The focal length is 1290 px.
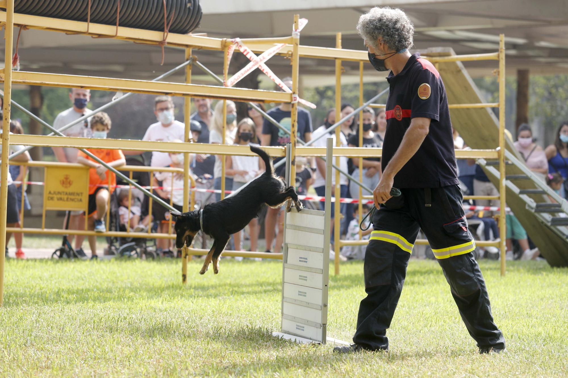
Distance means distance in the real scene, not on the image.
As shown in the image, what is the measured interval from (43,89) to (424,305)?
35471 mm

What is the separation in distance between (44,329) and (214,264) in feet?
8.32

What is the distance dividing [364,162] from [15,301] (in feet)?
34.9

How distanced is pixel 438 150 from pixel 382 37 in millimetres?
730

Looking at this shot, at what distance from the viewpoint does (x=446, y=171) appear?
734cm

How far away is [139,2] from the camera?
1145 centimetres

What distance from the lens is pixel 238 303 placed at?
35.1 ft

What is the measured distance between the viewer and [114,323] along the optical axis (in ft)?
28.4

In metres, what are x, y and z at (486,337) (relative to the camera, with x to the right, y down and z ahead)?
(1.15, 0.84, 7.28)

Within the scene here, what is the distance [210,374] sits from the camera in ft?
20.3

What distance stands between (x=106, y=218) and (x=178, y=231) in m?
8.18

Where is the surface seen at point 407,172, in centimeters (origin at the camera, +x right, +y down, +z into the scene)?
(71, -9, 736)

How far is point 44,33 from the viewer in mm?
25000

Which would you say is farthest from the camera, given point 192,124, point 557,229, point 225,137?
point 192,124

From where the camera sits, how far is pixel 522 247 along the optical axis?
2117 cm

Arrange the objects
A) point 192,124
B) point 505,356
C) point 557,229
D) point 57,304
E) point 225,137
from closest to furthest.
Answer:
point 505,356 < point 57,304 < point 225,137 < point 557,229 < point 192,124

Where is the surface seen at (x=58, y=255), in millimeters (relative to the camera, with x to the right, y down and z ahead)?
(-3161, 936, 18031)

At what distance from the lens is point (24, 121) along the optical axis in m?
55.6

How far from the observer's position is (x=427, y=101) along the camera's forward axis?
707 centimetres

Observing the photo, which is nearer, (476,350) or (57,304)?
(476,350)

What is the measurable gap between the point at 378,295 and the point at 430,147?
2.93 feet

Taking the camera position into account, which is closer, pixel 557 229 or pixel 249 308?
pixel 249 308

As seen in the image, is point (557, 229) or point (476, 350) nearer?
point (476, 350)
